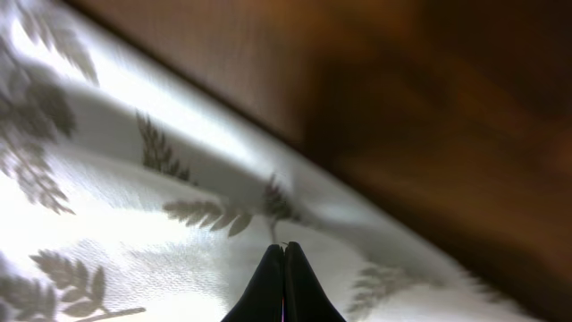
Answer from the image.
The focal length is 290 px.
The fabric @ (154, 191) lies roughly 5.9 centimeters from the fingertips.
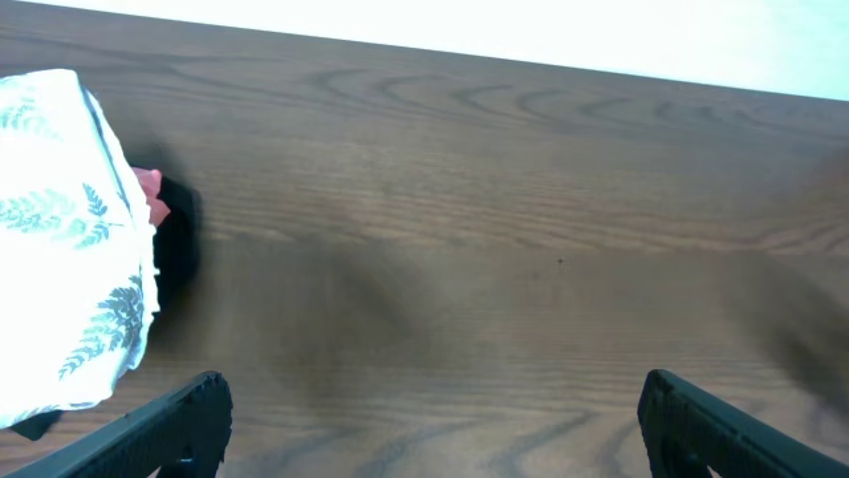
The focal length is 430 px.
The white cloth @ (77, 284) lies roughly 25.1 centimeters from the fingertips.
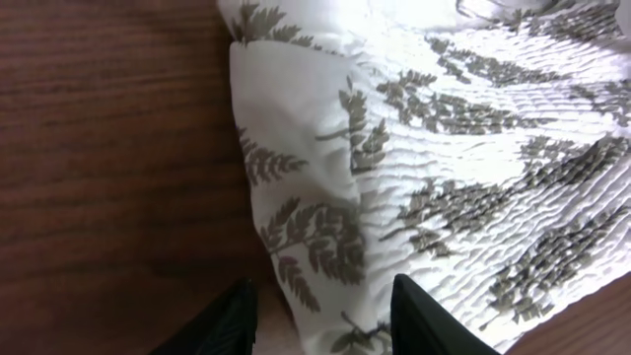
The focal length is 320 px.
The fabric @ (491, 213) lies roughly 10.9 centimeters from the fingertips.
